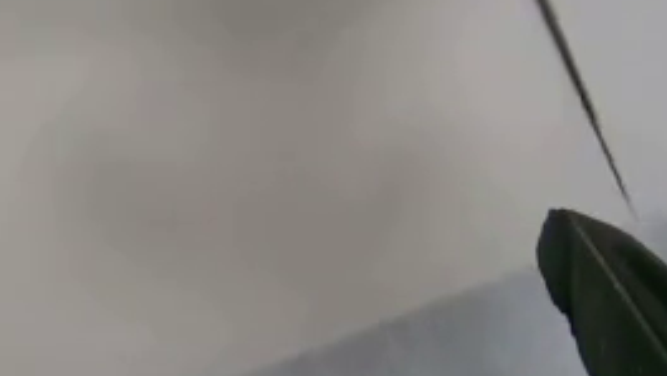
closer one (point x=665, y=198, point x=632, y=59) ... point x=632, y=59
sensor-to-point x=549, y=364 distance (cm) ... 64.5
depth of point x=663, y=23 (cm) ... 28.4
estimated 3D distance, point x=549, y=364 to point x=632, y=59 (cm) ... 39.4
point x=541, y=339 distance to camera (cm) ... 65.0
